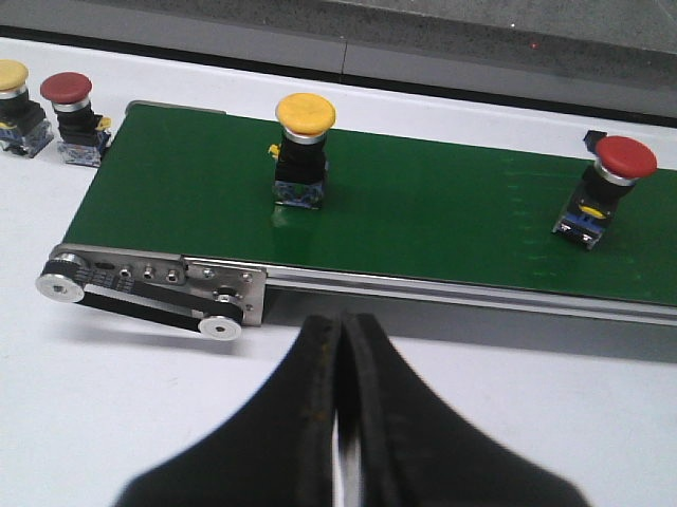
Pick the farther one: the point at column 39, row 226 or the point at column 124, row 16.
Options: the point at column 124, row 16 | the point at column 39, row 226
the point at column 124, row 16
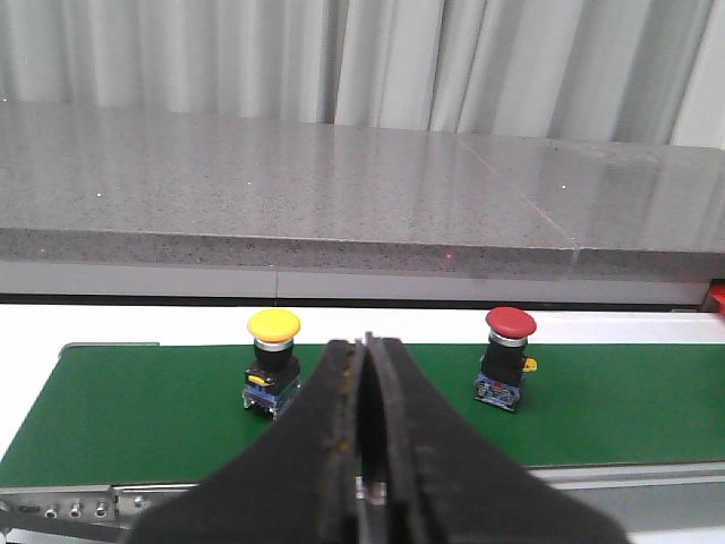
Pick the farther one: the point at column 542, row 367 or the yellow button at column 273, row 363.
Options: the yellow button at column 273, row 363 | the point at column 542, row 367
the point at column 542, row 367
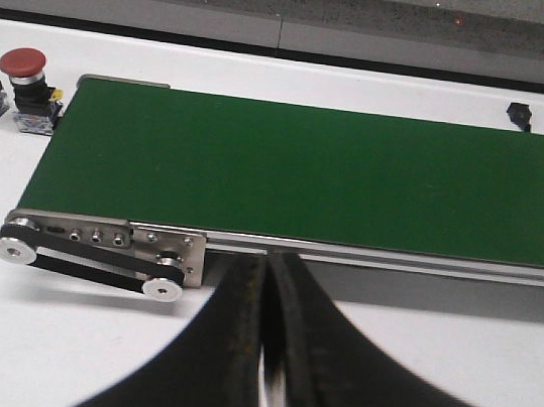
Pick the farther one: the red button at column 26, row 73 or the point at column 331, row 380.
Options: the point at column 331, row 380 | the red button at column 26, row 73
the red button at column 26, row 73
